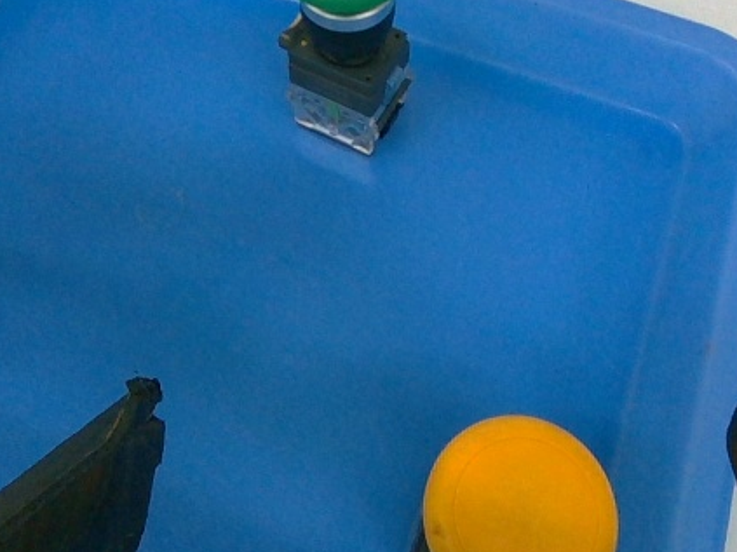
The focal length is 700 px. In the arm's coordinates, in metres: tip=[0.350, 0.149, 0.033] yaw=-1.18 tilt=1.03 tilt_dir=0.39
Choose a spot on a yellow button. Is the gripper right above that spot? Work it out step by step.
Yellow button: pixel (516, 519)
Going straight down, the gripper lands at: (425, 482)
Gap right in the image ≈ 0.019 m
Gap up in the image ≈ -0.007 m
Image right, in the arm's axes = (cos(yaw), sin(yaw)) = (cos(-1.18), sin(-1.18)) = (0.381, -0.925)
Image up, in the arm's axes = (-sin(yaw), cos(yaw)) = (0.925, 0.381)
Move = gap right × image right + gap up × image up = 0.019 × (0.381, -0.925) + (-0.007) × (0.925, 0.381) = (0.001, -0.020) m
Goal = tip + move = (0.350, 0.149) + (0.001, -0.020) = (0.351, 0.129) m
Distance to move = √(0.001² + (-0.020)²) = 0.02002 m
Lined up (within 0.02 m)? 0.02002 ≥ 0.02, so no
